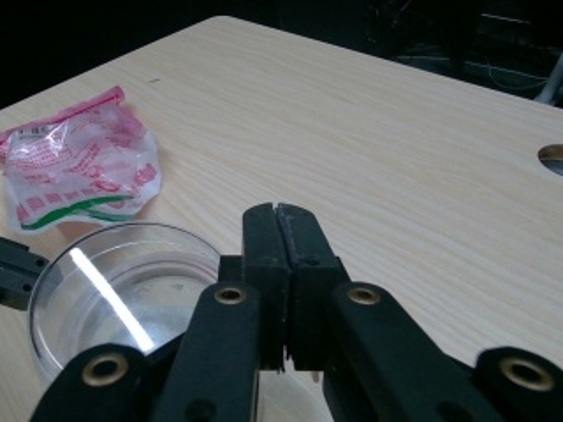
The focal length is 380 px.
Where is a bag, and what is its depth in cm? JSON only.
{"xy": [81, 162], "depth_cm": 35.1}
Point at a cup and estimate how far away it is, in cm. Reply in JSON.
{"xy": [125, 294], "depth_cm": 17.1}
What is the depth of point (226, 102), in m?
0.451
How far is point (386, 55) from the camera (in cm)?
169.1
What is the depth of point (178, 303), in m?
0.174
